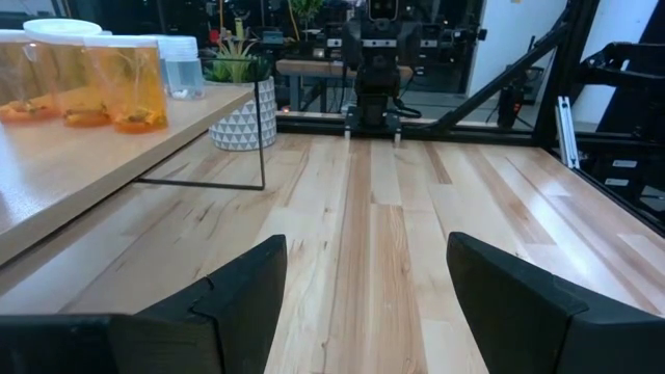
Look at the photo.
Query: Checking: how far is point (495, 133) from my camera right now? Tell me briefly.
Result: Relative to the camera, point (495, 133) sits at a depth of 72.7 centimetres.
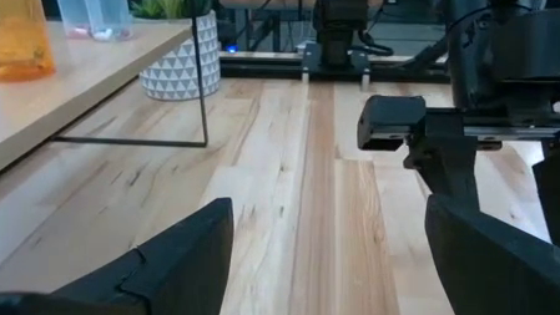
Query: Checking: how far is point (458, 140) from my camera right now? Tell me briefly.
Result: Relative to the camera, point (458, 140) sits at a depth of 22.1 centimetres.
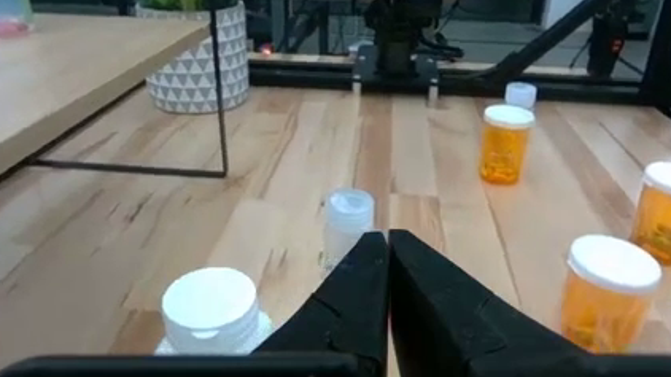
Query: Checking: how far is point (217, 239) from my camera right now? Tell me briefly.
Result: Relative to the camera, point (217, 239) sits at a depth of 40.6 centimetres.
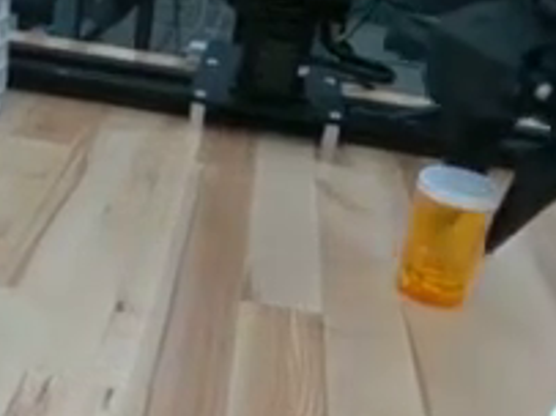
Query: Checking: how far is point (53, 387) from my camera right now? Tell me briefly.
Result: Relative to the camera, point (53, 387) sits at a depth of 36.2 centimetres.
